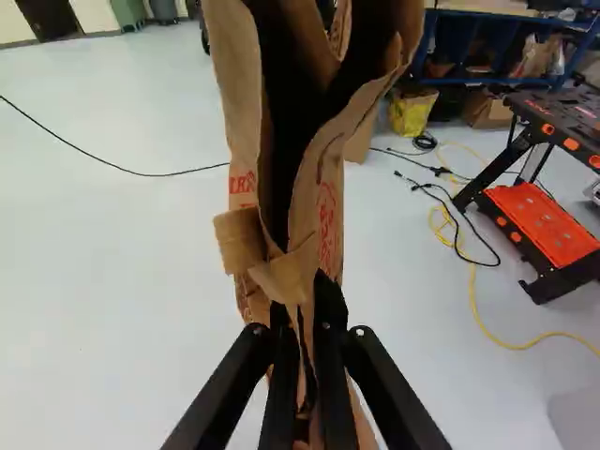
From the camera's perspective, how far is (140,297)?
986 millimetres

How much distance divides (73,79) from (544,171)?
505.9 centimetres

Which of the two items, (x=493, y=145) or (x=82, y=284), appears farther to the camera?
(x=493, y=145)

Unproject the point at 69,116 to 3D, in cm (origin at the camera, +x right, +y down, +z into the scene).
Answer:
(-223.0, -110.5, 200.6)

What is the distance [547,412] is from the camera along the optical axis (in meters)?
0.749

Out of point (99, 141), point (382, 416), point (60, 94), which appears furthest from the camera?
point (60, 94)

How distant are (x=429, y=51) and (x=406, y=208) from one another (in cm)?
136.9

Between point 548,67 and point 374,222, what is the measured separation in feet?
7.776

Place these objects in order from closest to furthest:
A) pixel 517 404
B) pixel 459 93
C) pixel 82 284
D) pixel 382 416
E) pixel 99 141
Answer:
pixel 382 416 → pixel 517 404 → pixel 82 284 → pixel 99 141 → pixel 459 93

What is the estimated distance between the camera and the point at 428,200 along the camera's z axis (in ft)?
4.702

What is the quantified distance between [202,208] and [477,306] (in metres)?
1.516

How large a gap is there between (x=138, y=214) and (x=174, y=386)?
0.972 meters

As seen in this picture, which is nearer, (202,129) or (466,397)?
(466,397)

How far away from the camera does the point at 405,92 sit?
182.4 cm

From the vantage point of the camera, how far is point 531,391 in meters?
0.794

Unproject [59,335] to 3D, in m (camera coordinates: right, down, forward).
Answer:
(-1.013, 0.411, 0.872)

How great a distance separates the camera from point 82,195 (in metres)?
1.368

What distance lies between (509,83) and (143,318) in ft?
10.320

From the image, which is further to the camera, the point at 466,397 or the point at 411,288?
the point at 411,288

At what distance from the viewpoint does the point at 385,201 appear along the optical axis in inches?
55.78

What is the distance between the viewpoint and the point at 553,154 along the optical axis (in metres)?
1.820

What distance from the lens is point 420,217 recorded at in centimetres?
133.3

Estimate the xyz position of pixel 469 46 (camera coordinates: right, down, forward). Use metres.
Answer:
(1.245, -1.452, 1.667)
